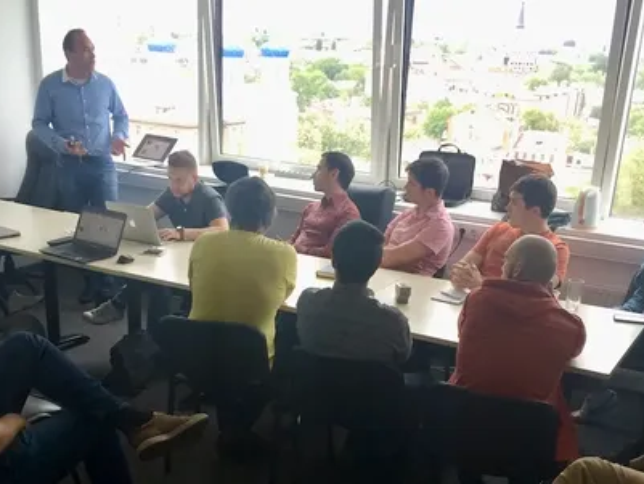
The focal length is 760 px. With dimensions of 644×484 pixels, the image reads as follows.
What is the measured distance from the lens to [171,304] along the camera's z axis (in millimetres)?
4064

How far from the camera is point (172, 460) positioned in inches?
118

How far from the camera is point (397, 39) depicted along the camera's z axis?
182 inches

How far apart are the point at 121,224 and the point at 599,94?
2654 millimetres

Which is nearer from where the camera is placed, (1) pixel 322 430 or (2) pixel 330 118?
(1) pixel 322 430

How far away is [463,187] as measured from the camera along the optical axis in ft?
14.6

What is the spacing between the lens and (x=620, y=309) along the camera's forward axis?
3349mm

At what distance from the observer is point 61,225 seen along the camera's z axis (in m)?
4.01

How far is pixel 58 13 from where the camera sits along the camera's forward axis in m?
5.59

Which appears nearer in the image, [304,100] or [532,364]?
[532,364]

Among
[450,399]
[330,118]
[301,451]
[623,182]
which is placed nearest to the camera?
[450,399]

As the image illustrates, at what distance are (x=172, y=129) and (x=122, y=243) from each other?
2176mm

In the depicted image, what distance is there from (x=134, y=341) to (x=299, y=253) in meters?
0.94

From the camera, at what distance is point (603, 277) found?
159 inches

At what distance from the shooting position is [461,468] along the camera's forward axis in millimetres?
2360

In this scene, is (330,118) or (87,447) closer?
(87,447)

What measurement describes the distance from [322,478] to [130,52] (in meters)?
3.89

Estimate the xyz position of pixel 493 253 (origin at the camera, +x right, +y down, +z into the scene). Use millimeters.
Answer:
(768, 50, 3405)

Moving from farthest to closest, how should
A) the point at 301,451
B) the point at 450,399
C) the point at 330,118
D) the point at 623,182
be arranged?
the point at 330,118 → the point at 623,182 → the point at 301,451 → the point at 450,399

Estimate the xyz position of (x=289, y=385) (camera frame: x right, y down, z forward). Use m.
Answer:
(-0.12, 0.52, 2.74)

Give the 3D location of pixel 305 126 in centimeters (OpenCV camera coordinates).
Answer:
(-11, -79, 516)

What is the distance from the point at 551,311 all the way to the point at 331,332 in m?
0.68

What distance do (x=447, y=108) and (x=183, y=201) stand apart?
1722mm
